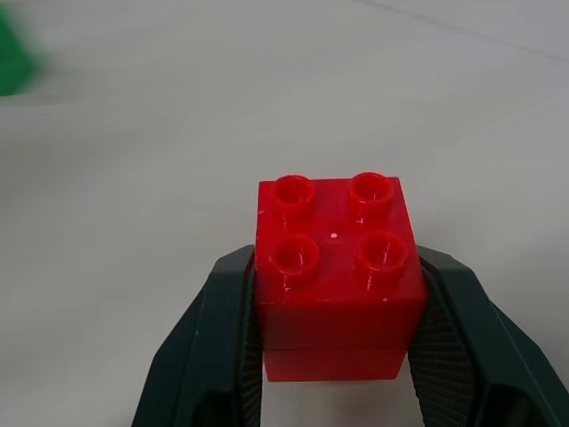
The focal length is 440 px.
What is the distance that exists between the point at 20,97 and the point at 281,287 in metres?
0.217

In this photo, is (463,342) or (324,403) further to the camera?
(324,403)

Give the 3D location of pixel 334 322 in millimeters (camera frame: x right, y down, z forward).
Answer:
(9, 19, 78)

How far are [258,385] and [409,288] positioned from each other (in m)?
0.030

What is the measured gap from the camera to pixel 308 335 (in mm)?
81

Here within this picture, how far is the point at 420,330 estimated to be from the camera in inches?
3.05

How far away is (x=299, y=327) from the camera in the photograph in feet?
0.257

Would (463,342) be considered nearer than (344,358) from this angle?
Yes

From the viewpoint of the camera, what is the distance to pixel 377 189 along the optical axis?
0.085m

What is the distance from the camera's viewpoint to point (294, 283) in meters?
0.074

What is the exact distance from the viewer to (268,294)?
2.96 inches

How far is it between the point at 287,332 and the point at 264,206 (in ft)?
0.081

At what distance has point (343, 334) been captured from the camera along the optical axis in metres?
0.080

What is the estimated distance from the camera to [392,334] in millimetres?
81

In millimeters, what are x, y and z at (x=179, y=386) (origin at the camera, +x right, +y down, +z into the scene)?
(-15, 24, 61)

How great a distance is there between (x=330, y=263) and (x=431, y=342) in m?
0.021

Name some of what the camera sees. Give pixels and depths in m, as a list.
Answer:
- red cube (335,268): 0.077 m
